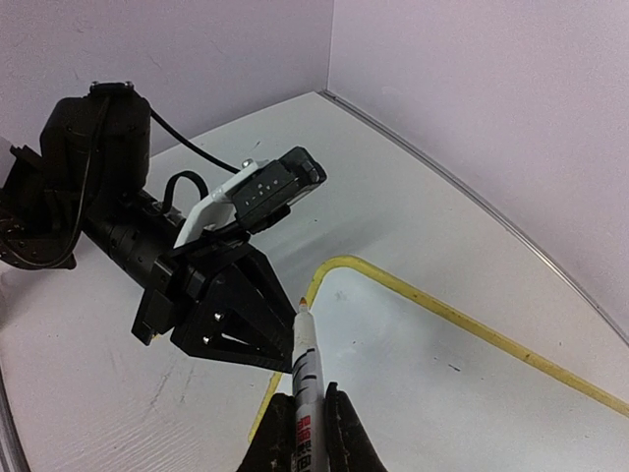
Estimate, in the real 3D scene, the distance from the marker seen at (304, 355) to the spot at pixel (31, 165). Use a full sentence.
Going straight from the marker seen at (304, 355) to the spot at pixel (31, 165) covers 222 mm.
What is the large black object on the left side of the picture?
It is a robot arm with a gripper on its end.
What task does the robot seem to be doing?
Handling a pen-like object
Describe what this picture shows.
A gripper at the bottom edge holds a white pen-like object with an orange tip, while a black robot arm with its own gripper reaches in from the left over a white surface marked with a yellow strip.
